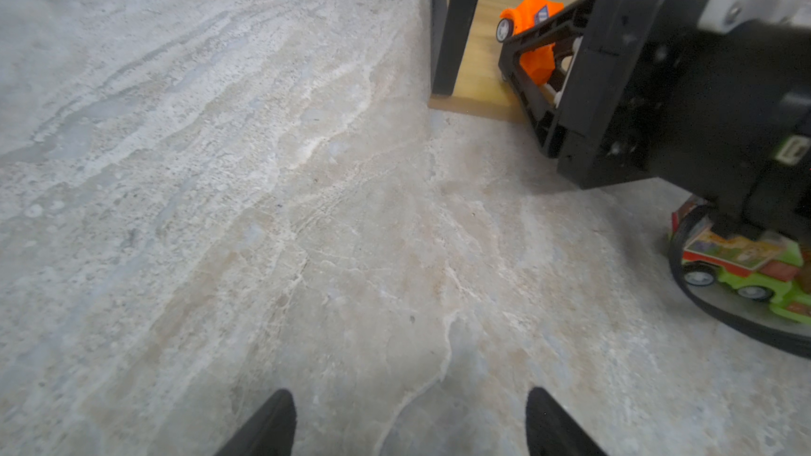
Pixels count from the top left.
fingertip-to-orange car at (535, 9) distance: 204 millimetres.
